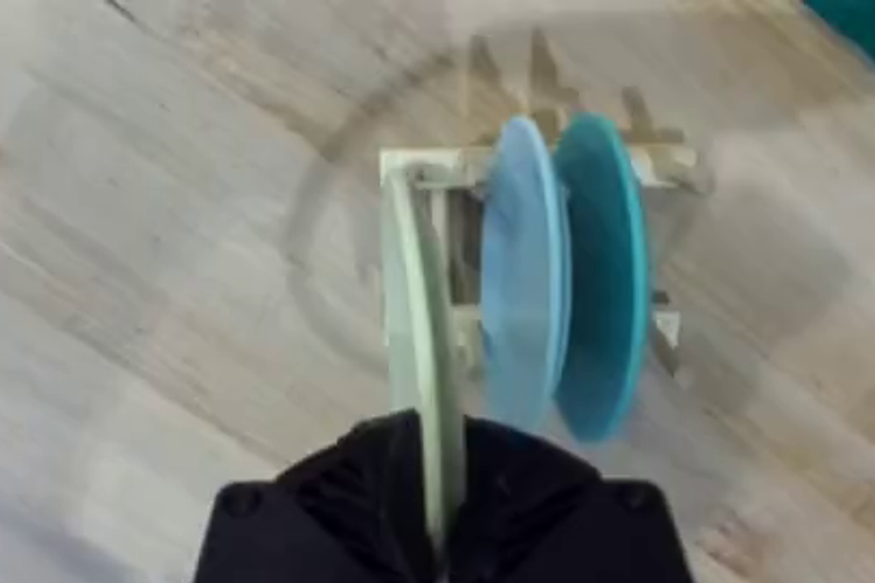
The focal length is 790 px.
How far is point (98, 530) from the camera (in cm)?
40.0
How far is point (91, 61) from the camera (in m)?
0.322
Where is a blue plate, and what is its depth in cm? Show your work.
Position in the image: (608, 333)
Edges: (602, 117), (605, 439)
Span in the image = √((605 − 602)² + (439 − 117)²) = 322 px
True span ≈ 10.2 cm
Depth = focal length × true span / span in the image = 790 × 10.2 / 322 = 25.0 cm
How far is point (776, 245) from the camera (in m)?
0.338
